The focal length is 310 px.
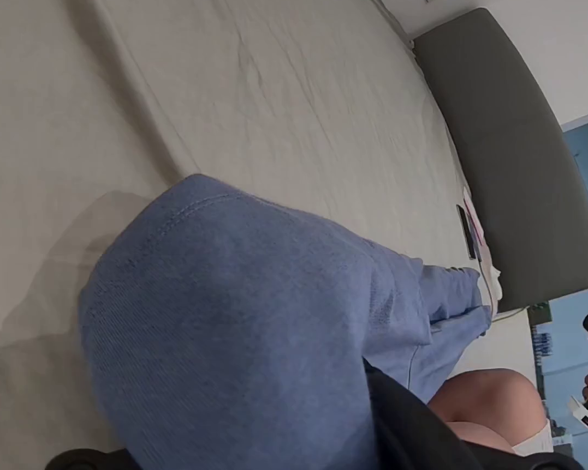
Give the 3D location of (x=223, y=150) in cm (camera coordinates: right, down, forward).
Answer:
(-4.4, -5.2, 18.3)

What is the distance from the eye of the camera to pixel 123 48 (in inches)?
5.44

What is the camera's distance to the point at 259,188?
0.200m

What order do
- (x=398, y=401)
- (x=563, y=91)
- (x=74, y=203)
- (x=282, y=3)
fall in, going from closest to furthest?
(x=398, y=401), (x=74, y=203), (x=282, y=3), (x=563, y=91)

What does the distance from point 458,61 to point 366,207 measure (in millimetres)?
1440

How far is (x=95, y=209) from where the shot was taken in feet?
0.380

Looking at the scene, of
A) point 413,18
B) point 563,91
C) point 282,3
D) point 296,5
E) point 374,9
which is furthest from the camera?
point 413,18

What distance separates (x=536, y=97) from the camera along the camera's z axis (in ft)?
3.196

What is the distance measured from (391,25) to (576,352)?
5.023 meters

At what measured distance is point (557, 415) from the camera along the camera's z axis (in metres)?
3.042

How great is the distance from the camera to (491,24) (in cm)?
110.7

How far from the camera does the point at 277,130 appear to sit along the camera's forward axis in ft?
0.767

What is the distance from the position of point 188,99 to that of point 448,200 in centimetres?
71.2

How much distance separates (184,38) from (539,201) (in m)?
1.310

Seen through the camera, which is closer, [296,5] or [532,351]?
[296,5]

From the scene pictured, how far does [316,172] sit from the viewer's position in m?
0.261

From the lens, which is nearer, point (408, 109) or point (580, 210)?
point (408, 109)

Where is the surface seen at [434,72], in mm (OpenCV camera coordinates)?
(706, -829, 1327)

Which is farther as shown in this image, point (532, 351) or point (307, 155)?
point (532, 351)

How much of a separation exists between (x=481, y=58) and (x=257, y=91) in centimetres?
150.7

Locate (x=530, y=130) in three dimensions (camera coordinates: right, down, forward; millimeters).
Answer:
(987, -432, 999)

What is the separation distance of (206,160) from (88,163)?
6.9 centimetres

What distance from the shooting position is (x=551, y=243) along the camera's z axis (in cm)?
92.5
